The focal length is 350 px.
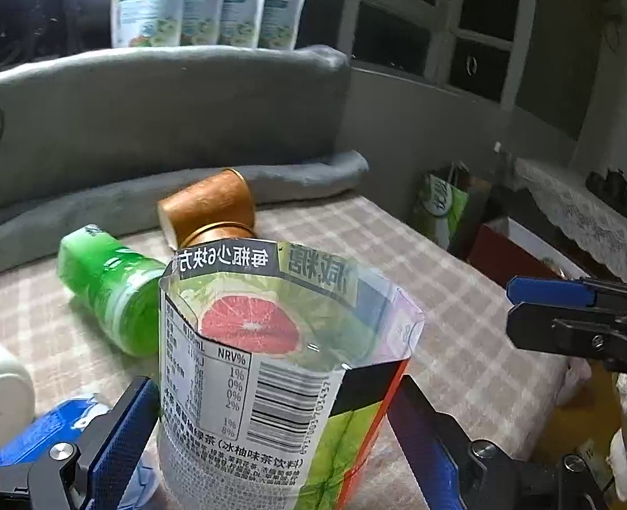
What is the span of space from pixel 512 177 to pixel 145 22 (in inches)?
43.90

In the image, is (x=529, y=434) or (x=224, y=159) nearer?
(x=529, y=434)

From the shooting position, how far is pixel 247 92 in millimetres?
399

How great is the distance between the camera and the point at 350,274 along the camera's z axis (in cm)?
12.0

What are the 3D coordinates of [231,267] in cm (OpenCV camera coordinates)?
(-2.9, 0.4, 11.9)

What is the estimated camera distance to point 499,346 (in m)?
0.295

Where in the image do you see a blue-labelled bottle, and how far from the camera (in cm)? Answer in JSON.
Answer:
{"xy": [36, 437], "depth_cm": 9.6}

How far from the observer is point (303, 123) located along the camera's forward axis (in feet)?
1.570

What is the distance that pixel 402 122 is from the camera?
615mm

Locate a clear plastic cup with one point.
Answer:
(280,397)

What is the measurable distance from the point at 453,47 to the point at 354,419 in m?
2.169

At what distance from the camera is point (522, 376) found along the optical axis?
267mm

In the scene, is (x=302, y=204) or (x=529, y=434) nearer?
(x=529, y=434)

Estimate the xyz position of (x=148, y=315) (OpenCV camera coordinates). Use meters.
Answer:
(-0.106, 0.038, 0.204)

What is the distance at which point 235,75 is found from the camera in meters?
0.376

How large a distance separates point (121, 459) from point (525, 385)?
1.040 ft

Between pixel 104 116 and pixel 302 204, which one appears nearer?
pixel 104 116

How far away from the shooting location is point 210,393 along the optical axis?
7.0cm

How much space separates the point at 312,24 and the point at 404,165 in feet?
3.079
